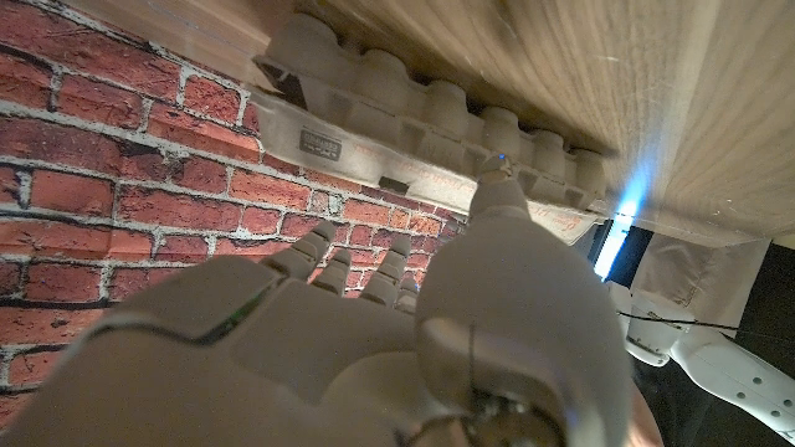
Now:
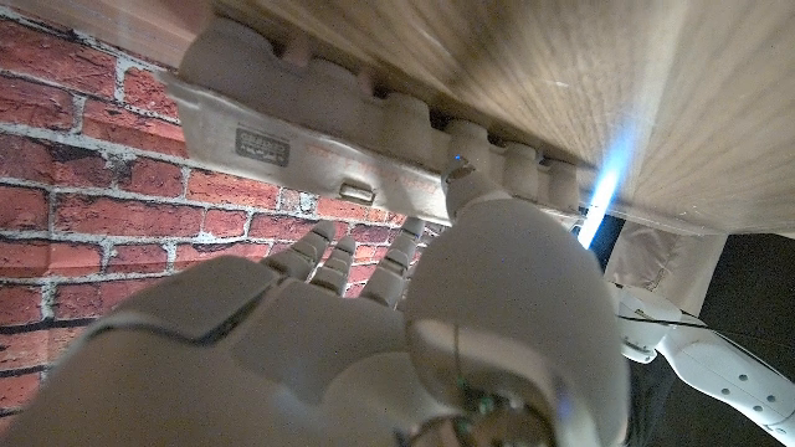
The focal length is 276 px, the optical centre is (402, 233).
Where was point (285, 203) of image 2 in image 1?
[315, 204]
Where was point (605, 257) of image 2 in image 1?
[630, 273]
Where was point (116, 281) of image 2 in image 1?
[162, 268]
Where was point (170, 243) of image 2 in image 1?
[211, 237]
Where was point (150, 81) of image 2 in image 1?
[207, 87]
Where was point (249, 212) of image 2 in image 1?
[282, 212]
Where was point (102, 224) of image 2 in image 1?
[155, 214]
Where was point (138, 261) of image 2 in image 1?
[182, 251]
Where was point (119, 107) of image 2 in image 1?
[179, 109]
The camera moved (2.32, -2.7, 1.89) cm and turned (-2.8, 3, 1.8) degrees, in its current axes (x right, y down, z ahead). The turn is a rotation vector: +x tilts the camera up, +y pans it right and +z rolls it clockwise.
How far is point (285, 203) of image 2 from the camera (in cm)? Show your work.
In image 1: (315, 204)
Lens distortion: small
Corrected for the turn = (315, 204) rotated by (2.8, -3, -1.8) degrees = (297, 193)
Disparity in x = 297 − 285 = 12 px
Pixels from centre = 297 − 402 = -105 px
Depth = (focal length × move right − pixels from centre × move ahead) / disparity = (276 × 2.32 − (-105) × 1.89) / 12 = (640.32 − (-198.45)) / 12 = 838.77 / 12 = 69.9 cm
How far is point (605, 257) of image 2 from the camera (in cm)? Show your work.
In image 1: (630, 273)
Lens distortion: small
Corrected for the turn = (630, 273) rotated by (2.8, -3, -1.8) degrees = (606, 251)
Disparity in y = 251 − 257 = -6 px, too small to triangulate
Depth ≈ 121.0 cm
